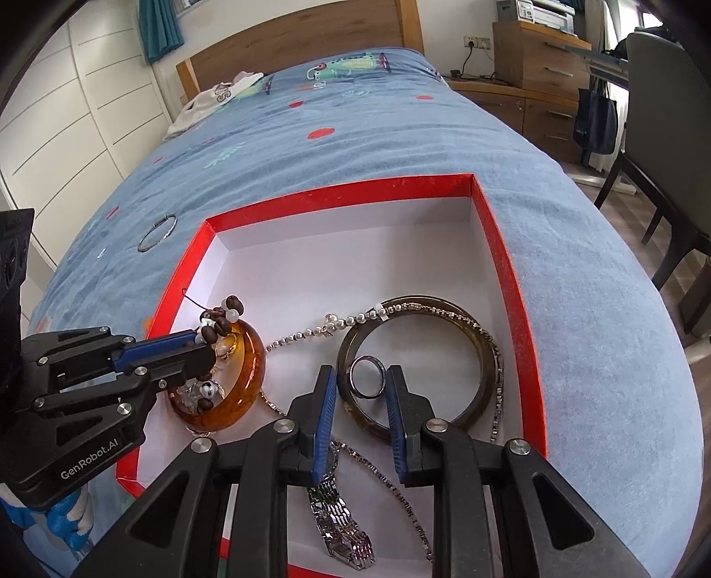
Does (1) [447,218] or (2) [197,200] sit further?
(2) [197,200]

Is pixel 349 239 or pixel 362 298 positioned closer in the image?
pixel 362 298

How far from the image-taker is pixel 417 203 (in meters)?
0.166

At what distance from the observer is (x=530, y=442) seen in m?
0.073

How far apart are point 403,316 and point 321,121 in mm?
451

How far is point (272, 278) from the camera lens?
0.597 feet

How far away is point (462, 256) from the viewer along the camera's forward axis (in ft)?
0.513

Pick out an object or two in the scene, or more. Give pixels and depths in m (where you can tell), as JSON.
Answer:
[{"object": "small ring", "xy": [367, 378]}, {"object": "chain", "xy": [307, 334]}, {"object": "amber bangle", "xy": [249, 356]}, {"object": "brown bangle", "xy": [485, 351]}, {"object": "red box", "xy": [511, 285], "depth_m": 0.103}]

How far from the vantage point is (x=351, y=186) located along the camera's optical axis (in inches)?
6.45

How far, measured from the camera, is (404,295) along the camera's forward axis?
15.2 cm

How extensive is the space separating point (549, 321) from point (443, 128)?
1.004ft

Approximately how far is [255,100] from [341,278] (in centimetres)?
119.8

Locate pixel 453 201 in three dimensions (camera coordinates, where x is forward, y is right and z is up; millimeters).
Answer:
(158, 58, 65)

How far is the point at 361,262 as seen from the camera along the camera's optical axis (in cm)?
17.3

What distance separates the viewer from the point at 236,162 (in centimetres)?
36.0

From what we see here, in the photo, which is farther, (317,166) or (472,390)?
(317,166)

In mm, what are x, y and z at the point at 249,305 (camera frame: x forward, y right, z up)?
(173, -76, -1)

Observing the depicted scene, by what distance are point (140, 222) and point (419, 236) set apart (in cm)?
43.0
